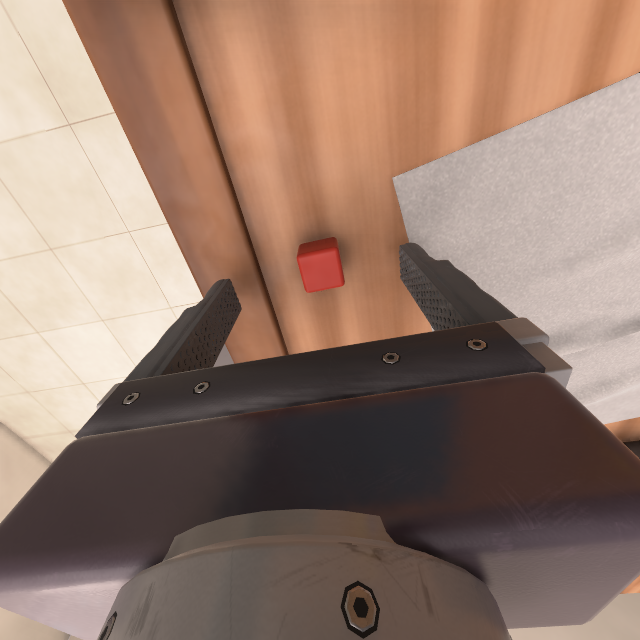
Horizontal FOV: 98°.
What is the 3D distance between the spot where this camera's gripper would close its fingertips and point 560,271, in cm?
18.3

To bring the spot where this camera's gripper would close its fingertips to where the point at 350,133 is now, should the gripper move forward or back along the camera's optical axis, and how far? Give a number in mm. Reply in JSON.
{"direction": "back", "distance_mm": 21}

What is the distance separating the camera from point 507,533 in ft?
0.119

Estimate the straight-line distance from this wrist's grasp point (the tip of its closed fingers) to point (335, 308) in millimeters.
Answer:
48

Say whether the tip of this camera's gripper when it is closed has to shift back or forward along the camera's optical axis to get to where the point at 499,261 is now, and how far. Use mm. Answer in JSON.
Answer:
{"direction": "forward", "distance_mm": 20}

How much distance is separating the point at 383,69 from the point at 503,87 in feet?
0.222

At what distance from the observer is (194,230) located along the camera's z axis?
185 mm

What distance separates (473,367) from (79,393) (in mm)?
1782

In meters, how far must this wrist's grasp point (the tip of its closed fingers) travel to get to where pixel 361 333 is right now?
0.078

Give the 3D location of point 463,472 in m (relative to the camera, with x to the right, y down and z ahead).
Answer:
(0.022, 0.024, 0.043)

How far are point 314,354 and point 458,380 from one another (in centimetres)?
3.6

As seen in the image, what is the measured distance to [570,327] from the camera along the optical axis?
0.768 feet

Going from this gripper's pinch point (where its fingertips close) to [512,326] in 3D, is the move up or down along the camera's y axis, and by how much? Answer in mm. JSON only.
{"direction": "down", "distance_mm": 29}

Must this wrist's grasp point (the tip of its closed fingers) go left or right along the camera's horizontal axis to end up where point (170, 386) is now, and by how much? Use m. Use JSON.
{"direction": "left", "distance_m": 0.039}

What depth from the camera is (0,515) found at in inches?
54.42

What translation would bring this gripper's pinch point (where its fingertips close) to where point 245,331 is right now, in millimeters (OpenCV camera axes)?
(-59, 37, 44)

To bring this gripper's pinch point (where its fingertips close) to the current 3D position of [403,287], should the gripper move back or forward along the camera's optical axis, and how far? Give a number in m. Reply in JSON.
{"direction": "forward", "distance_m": 0.032}

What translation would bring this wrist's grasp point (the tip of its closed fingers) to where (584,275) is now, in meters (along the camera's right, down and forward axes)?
(0.202, -0.006, 0.024)

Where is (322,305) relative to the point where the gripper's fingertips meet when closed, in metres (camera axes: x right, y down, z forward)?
(0.005, 0.016, 0.041)

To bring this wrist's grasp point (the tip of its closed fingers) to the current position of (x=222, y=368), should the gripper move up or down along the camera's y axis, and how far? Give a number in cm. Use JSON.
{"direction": "down", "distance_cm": 4.1}
